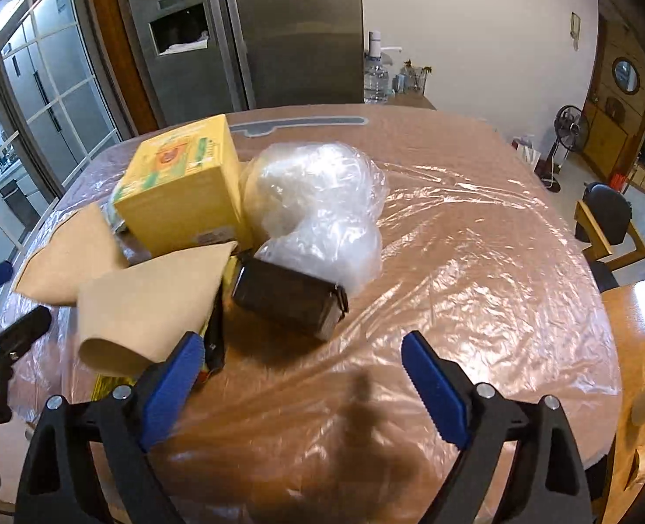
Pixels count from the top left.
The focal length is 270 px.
depth reading for the surface at (330, 225): 0.126m
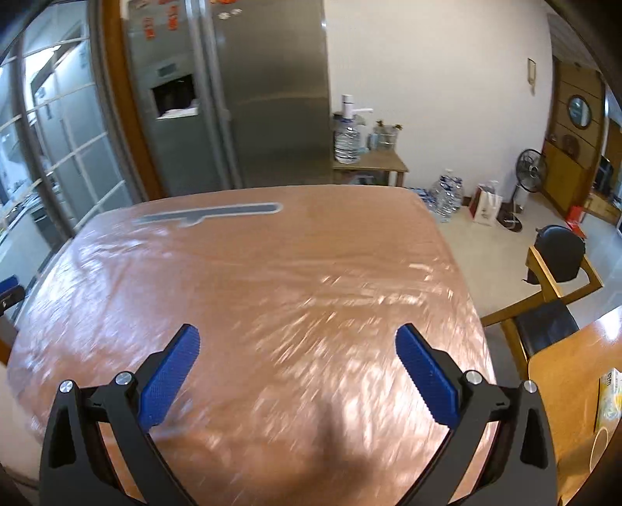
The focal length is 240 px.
depth reading for the surface at (254, 223): 0.310m
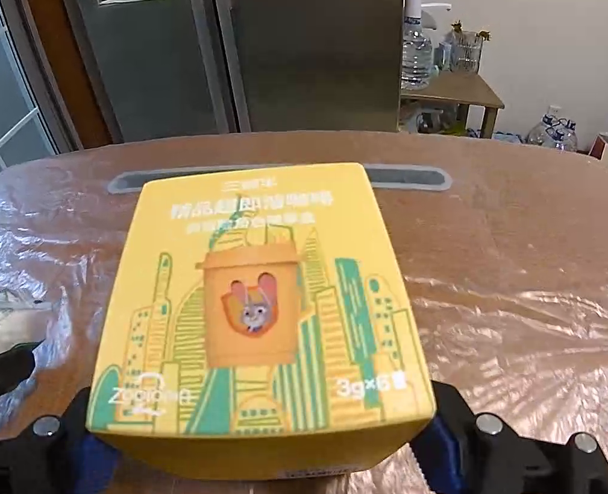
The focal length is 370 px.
depth reading for the surface at (15, 31): 0.710m
